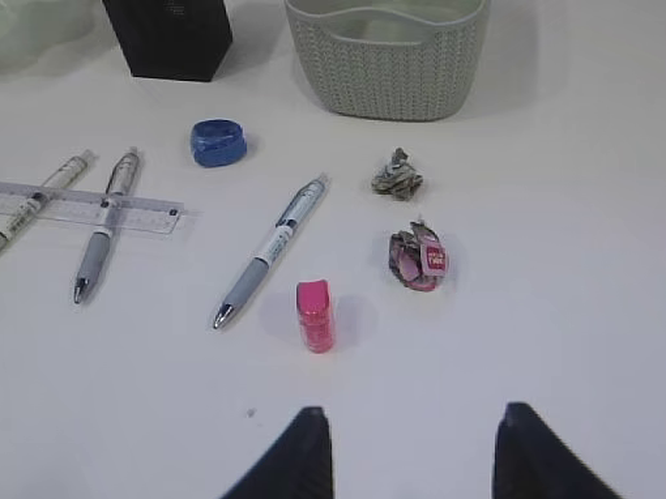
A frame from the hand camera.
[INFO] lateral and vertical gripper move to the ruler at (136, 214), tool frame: Left 18.6 cm, then down 6.7 cm
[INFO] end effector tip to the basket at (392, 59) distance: 40.2 cm
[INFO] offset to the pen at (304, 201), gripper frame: Left 6.9 cm, then down 6.1 cm, then forward 34.8 cm
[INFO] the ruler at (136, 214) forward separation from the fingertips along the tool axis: 34.0 cm
